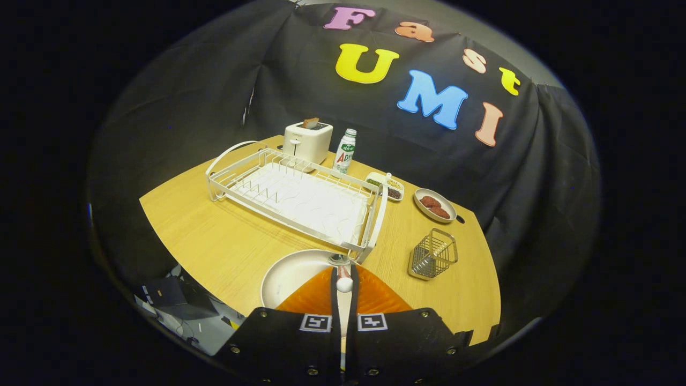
130 centimeters — is the spot at pixel <368, 91> closer than that to the camera? -> yep
At which pixel can you see the divided snack tray, and how far away, in centimeters? It may not be in the frame, in which case answer "n/a". -> <396, 193>, 63.2 centimeters
Where along the depth axis is the bottle, counting from the camera (centimeters)? It may not be in the frame, in which case answer "n/a". -> 54.5
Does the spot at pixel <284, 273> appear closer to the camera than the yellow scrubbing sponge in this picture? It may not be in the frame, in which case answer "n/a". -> n/a
Point to the toaster. It may not be in the frame, in which case answer "n/a". -> <307, 141>
